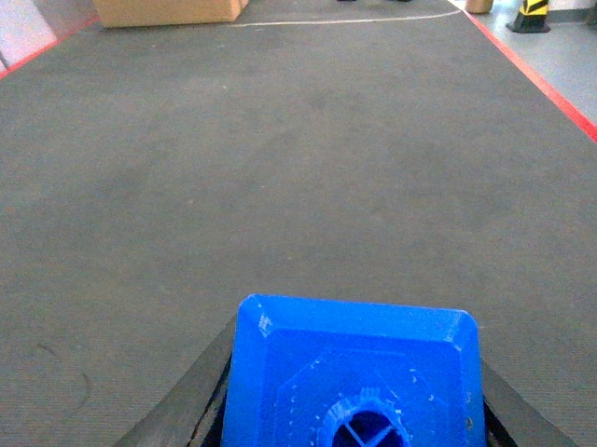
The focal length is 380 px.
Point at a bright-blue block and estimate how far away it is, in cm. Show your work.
Position in the image: (359, 358)
Edge pixels: (229, 370), (480, 370)
Apparent span = 480 - 229 = 251 px
Real span ~ 4.5 cm
Depth = focal length * real span / apparent span = 380 * 4.5 / 251 = 6.8 cm
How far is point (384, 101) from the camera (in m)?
0.732
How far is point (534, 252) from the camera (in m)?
0.415
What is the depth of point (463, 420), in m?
0.063
